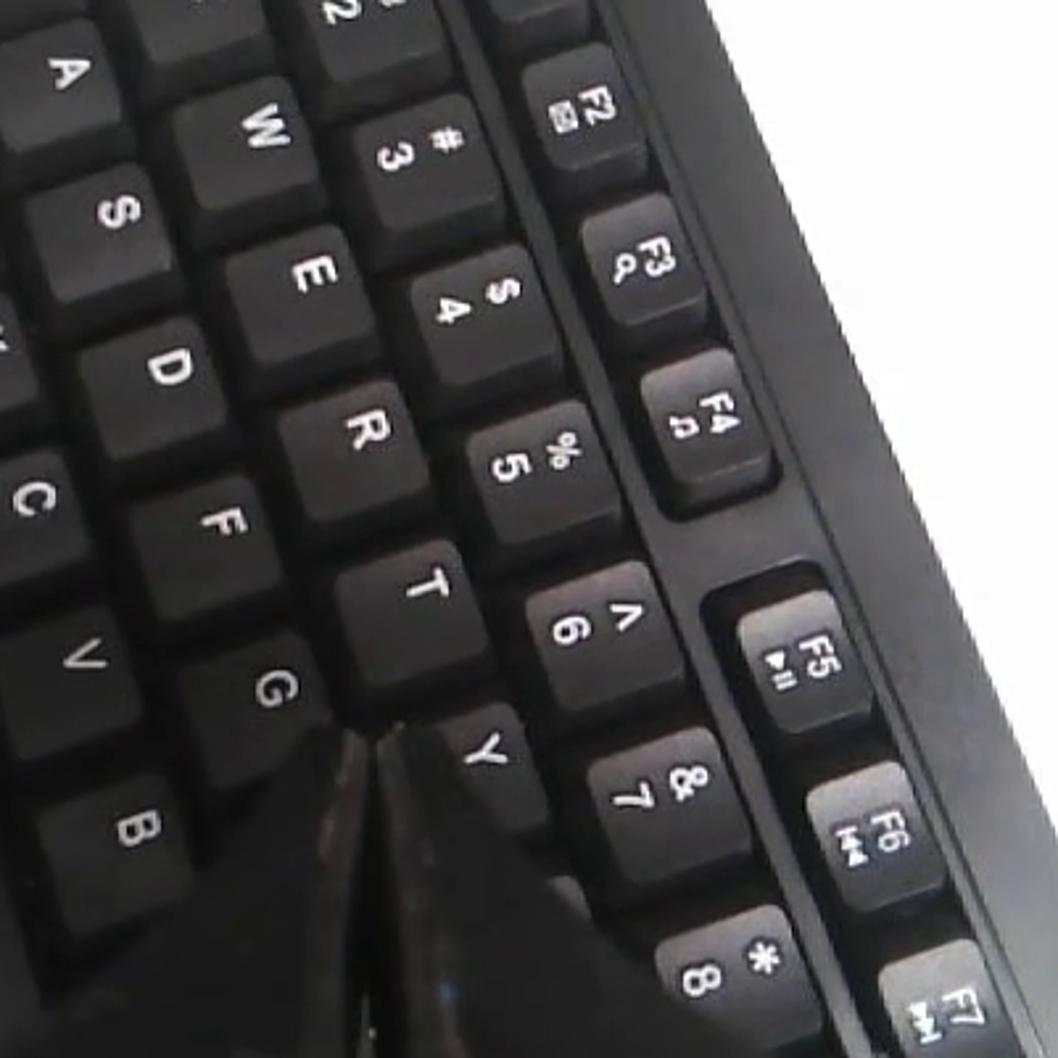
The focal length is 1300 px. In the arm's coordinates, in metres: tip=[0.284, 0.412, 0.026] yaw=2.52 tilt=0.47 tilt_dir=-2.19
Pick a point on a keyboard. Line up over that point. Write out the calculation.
Keyboard: pixel (125, 368)
Spot straight below the gripper: (364, 865)
Offset right in the picture ≈ -0.028 m
Offset up in the picture ≈ 0.053 m
Picture right, in the arm's axes = (cos(yaw), sin(yaw)) = (cos(2.52), sin(2.52)) = (-0.813, 0.582)
Picture up, in the arm's axes = (-sin(yaw), cos(yaw)) = (-0.582, -0.813)
Move = offset right * picture right + offset up * picture up = -0.028 * (-0.813, 0.582) + 0.053 * (-0.582, -0.813) = (-0.008, -0.059) m
Target = tip + move = (0.284, 0.412) + (-0.008, -0.059) = (0.276, 0.353) m
Distance to move = sqrt((-0.008)^2 + (-0.059)^2) = 0.060 m
Lined up before the move (within 0.02 m)? 0.060 >= 0.02, so no
